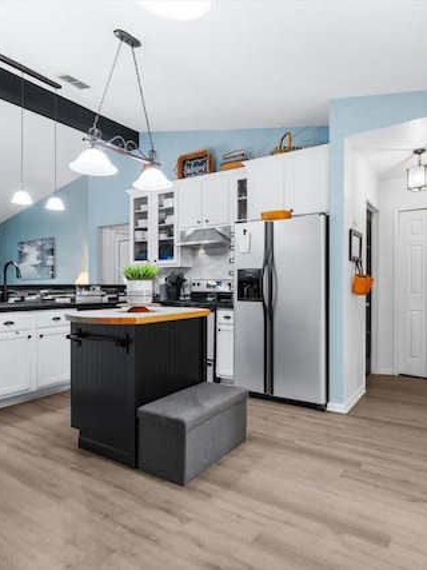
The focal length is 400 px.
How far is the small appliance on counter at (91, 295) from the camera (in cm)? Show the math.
Endpoints: (75, 296), (107, 295)
Actual size ≈ 40.5 cm
Size in the image = √((107 - 75)² + (296 - 295)²) = 32 px
Depth = focal length × actual size / size in the image = 400 × 40.5 / 32 = 506.2 cm
